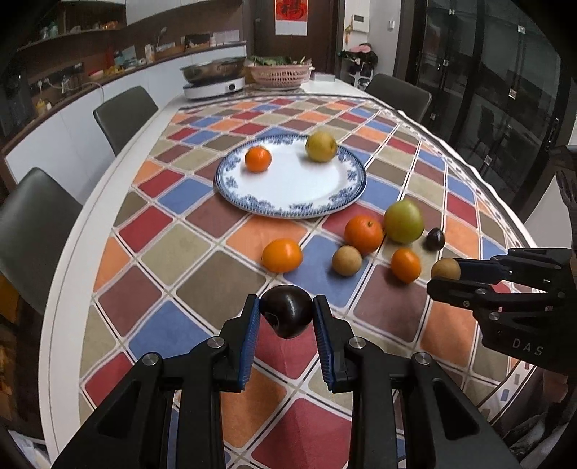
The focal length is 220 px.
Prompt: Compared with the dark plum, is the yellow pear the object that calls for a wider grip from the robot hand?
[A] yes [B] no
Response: [A]

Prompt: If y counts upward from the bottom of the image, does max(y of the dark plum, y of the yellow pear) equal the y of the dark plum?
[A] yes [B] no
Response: [B]

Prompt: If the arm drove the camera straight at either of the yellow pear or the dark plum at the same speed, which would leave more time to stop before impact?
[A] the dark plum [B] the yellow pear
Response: [B]

